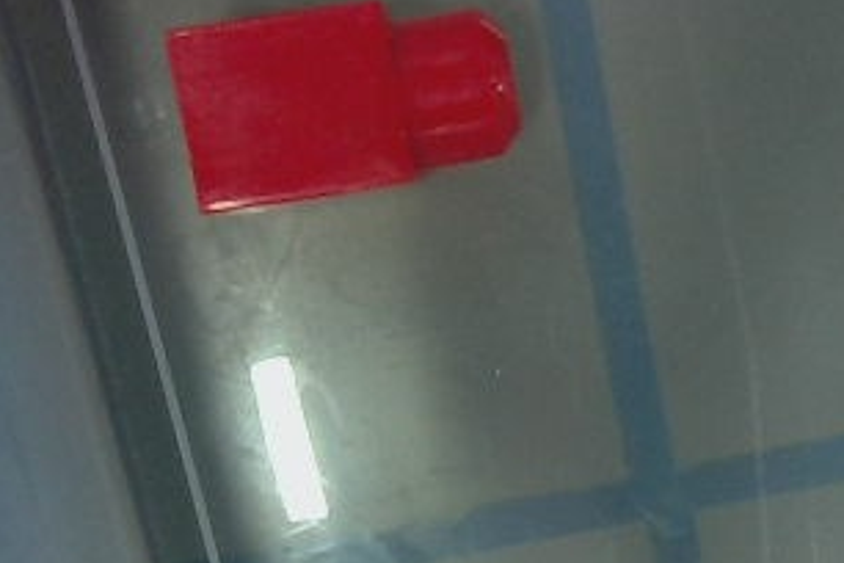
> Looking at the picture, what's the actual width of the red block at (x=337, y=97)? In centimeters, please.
3.1
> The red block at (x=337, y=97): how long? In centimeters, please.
5.8
